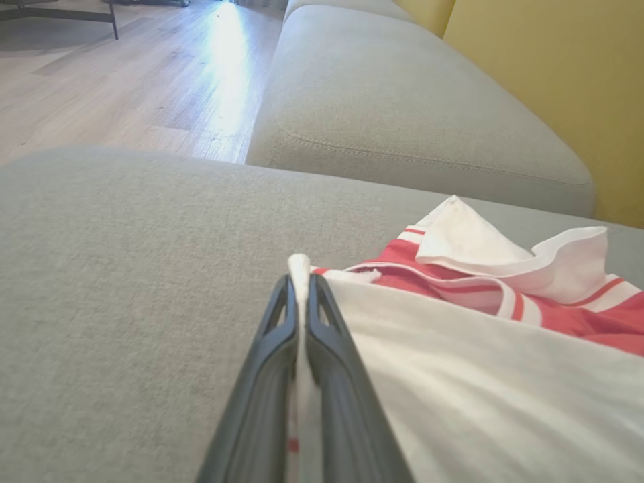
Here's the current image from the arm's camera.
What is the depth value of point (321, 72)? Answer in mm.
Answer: About 599 mm
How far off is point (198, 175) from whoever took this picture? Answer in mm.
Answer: About 291 mm
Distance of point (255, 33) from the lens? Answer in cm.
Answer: About 225.7 cm
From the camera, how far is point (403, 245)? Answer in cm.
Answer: About 20.8 cm
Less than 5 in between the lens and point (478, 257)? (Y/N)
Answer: N
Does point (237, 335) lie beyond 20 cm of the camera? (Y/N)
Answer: N
